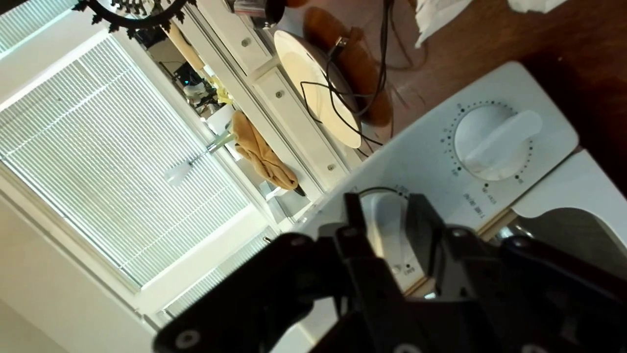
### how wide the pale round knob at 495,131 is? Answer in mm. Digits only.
36

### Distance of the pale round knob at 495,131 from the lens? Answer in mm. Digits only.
181

